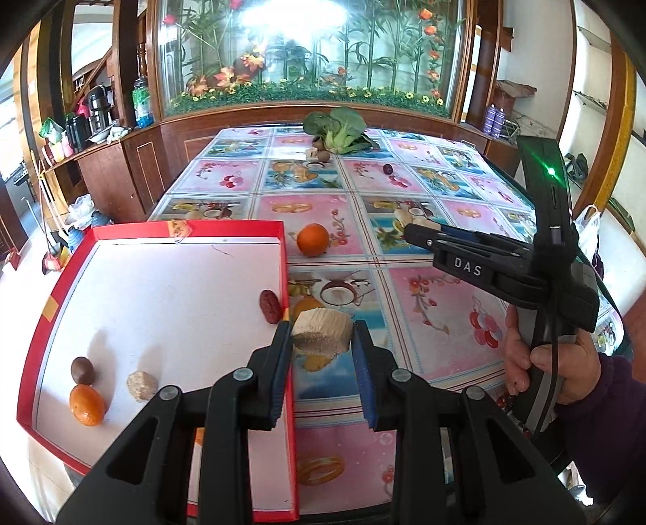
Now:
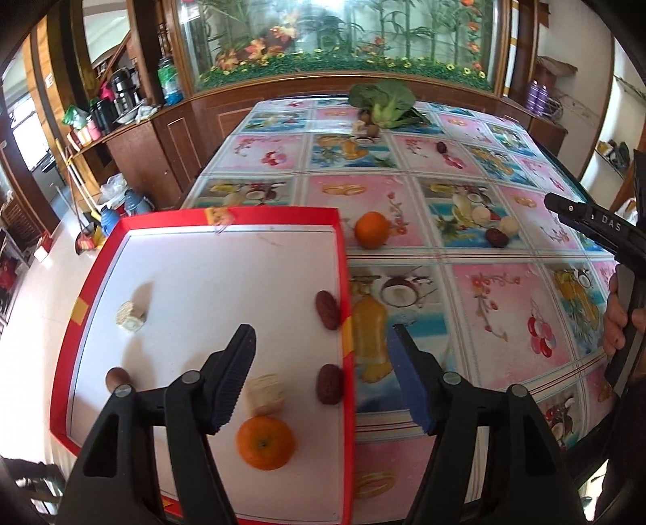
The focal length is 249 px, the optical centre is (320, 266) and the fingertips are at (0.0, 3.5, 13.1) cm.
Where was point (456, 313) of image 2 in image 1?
[393, 309]
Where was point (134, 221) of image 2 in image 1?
[103, 231]
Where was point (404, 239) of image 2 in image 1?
[345, 249]
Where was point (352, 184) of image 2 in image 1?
[300, 203]
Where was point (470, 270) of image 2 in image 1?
[408, 273]
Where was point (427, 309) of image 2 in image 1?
[365, 307]
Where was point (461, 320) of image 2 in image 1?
[399, 316]
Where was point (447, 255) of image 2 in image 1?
[386, 261]
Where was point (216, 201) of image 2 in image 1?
[177, 217]
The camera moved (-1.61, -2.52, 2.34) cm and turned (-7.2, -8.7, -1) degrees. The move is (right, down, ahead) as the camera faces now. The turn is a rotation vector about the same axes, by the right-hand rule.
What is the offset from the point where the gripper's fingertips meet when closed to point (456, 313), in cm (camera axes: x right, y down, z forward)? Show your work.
Match in image 1: (393, 309)
Lens distortion: too large to triangulate
Estimated depth: about 18.6 cm
Right of the camera: about 11.6 cm
Down from the camera: about 4.0 cm
Offset = (right, down, depth) - fingertips = (11.6, 4.0, 18.6) - (0.0, 3.5, 13.1) = (11.6, 0.5, 5.5) cm
Between the fingers? no
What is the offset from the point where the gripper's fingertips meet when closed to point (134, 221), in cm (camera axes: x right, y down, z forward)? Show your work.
Match in image 1: (103, 231)
Lens distortion: too large to triangulate
Estimated depth: about 23.1 cm
Right of the camera: about -22.0 cm
Down from the camera: about -5.3 cm
Offset = (right, down, depth) - fingertips = (-22.0, -5.3, 23.1) - (0.0, 3.5, 13.1) = (-22.0, -8.8, 10.0) cm
Between the fingers? no
